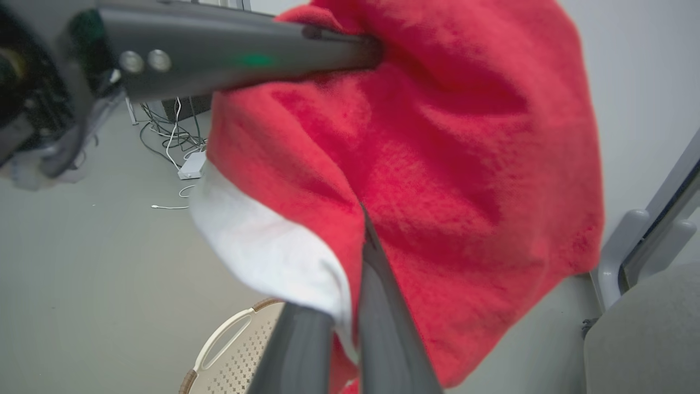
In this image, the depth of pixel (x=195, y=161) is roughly 120.7 centimetres.
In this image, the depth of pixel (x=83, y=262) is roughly 75.9 centimetres.
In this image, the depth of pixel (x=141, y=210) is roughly 95.1 centimetres.
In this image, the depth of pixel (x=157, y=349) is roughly 54.7 centimetres.
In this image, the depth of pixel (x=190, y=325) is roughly 59.1 centimetres.
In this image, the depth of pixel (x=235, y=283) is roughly 68.4 centimetres.
